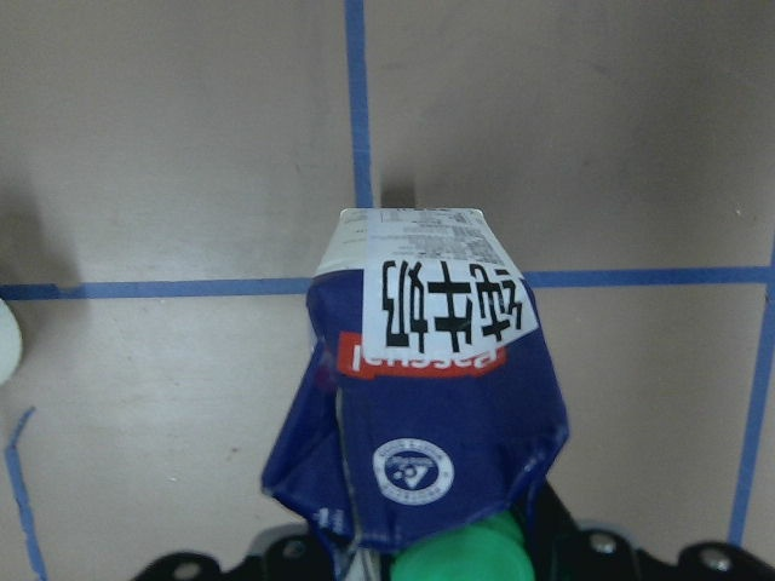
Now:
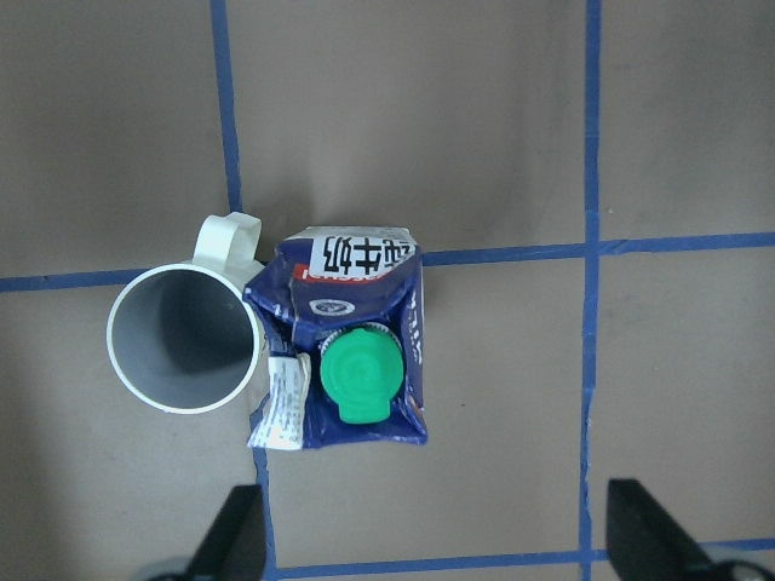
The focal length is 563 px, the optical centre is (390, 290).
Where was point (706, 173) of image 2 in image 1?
[507, 198]
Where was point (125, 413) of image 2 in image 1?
out of view
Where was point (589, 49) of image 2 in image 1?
[355, 41]
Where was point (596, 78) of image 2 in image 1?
[366, 78]
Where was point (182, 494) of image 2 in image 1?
out of view
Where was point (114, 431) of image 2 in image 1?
out of view
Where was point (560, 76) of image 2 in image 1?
[320, 76]
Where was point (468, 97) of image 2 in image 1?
[209, 99]
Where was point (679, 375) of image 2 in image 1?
hidden
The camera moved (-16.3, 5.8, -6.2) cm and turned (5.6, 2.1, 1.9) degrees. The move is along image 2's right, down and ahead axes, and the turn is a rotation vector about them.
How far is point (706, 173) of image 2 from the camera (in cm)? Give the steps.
In image 1: (507, 198)
Lens distortion: small
With the camera's turn undone = (507, 198) rotated by (-5.6, -2.1, -1.9) degrees = (482, 251)
Disparity in x = 482 − 706 = -224 px
Pixels from centre = 482 − 390 = 92 px
Depth = (focal length × move right − pixels from centre × move ahead) ÷ disparity = (563 × (-16.3) − 92 × (-6.2)) ÷ (-224) = (-9176.9 − (-570.4)) ÷ (-224) = -8606.5 ÷ (-224) = 38.4 cm
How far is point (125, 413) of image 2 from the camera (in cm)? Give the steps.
In image 1: out of view, so can't triangulate
Depth ≈ 41.0 cm
